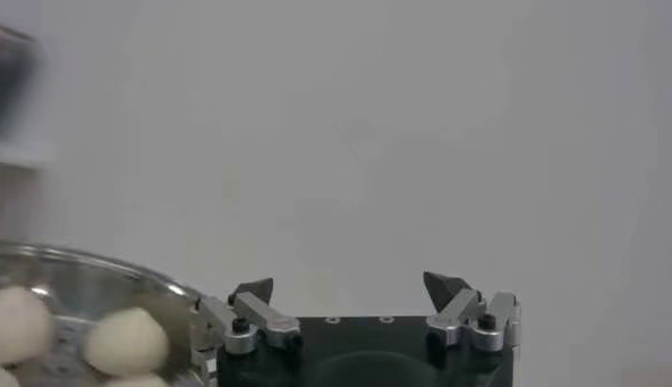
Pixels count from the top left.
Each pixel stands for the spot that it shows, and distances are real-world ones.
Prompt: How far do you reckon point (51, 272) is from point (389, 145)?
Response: roughly 45.4 centimeters

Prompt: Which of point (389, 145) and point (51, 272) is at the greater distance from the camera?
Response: point (389, 145)

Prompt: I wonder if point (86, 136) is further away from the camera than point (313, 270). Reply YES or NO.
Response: YES

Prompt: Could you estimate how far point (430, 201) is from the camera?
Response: roughly 53.9 centimeters

